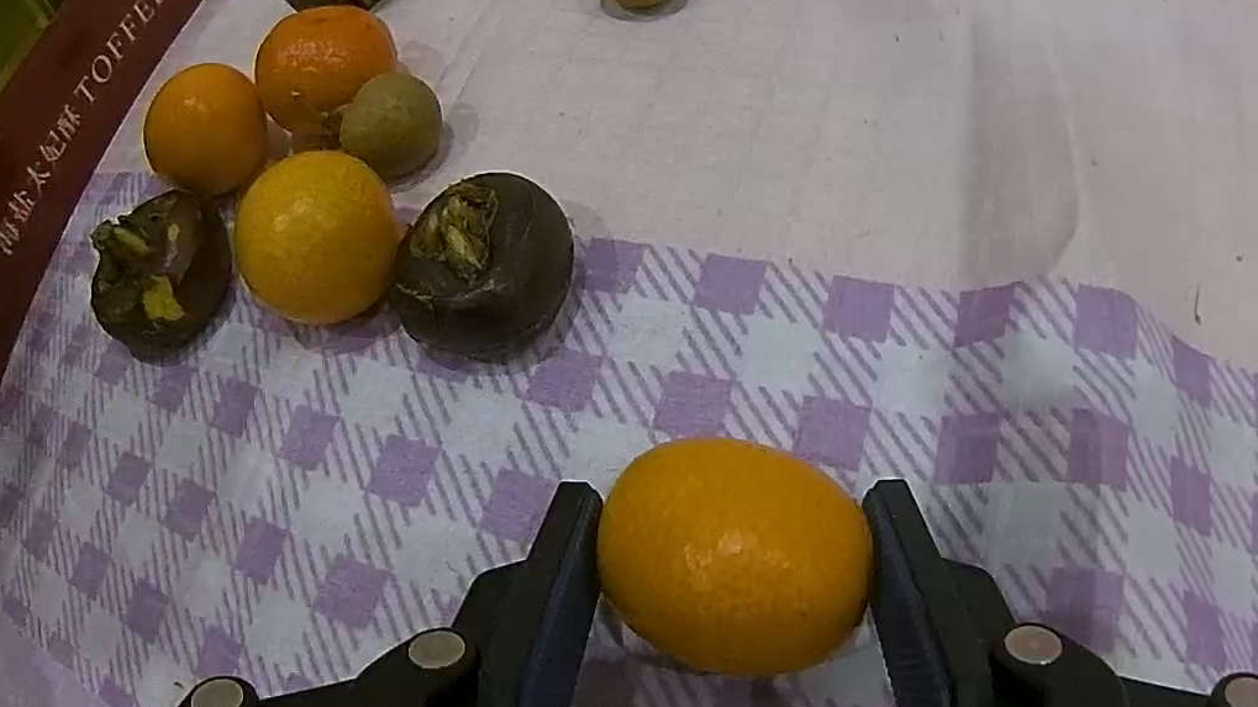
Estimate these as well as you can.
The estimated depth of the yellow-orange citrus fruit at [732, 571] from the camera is 3.7 in.
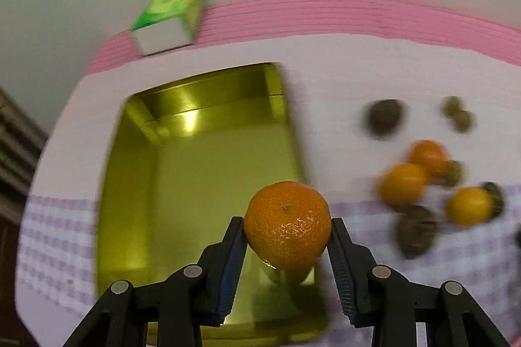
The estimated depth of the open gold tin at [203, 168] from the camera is 9.1 in.
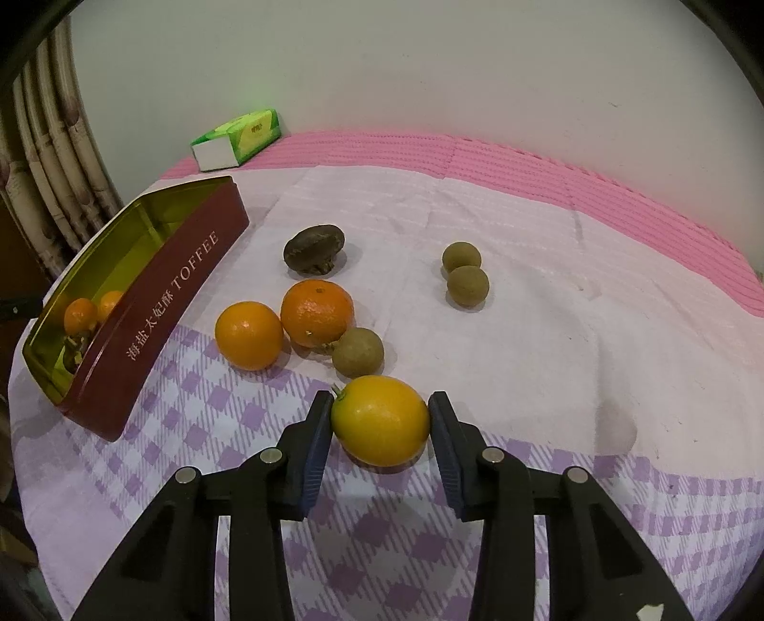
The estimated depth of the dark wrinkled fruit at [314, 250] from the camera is 7.0 in.
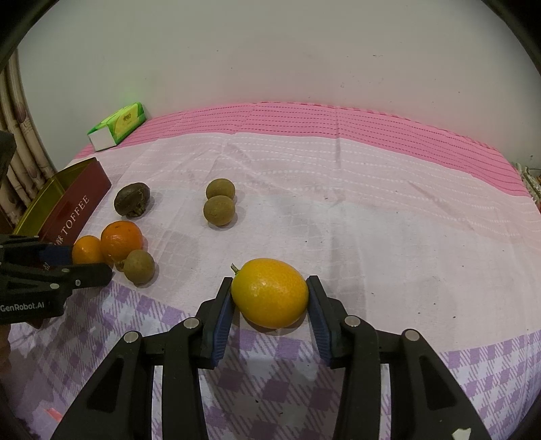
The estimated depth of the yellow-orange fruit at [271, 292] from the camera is 3.7 in.
